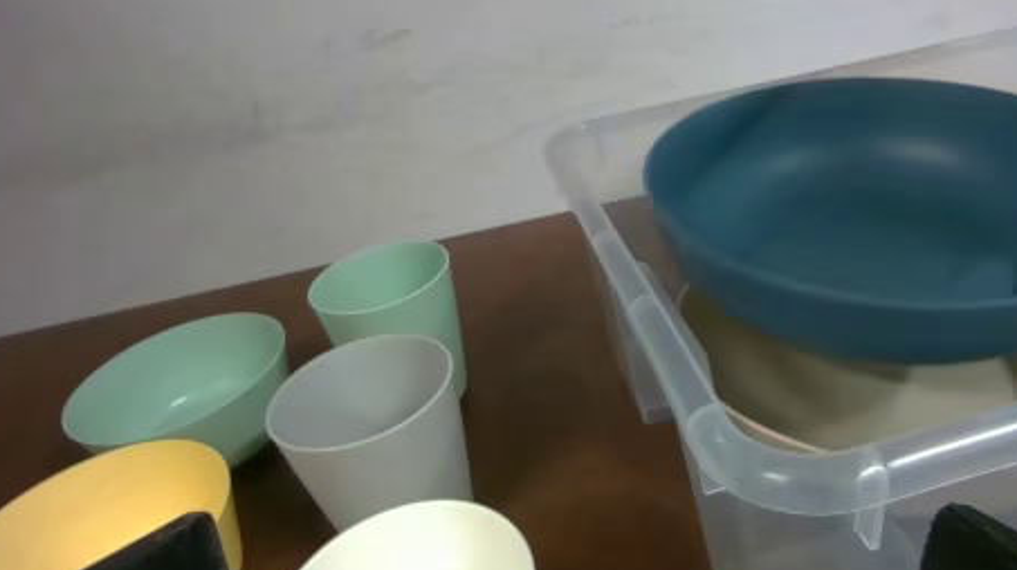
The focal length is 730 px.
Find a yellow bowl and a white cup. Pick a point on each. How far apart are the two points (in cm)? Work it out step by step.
Yellow bowl: at (156, 481), depth ≈ 34.1 cm
White cup: at (364, 411), depth ≈ 33.2 cm
Offset across the image ≈ 10.7 cm
Depth offset = 34.1 - 33.2 = 0.9 cm
Straight-line distance = √(offset across the image² + depth offset²) = √(10.7² + 0.9²) = 10.7 cm
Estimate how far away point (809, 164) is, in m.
0.365
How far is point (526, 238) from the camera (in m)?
0.606
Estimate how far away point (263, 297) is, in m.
0.586
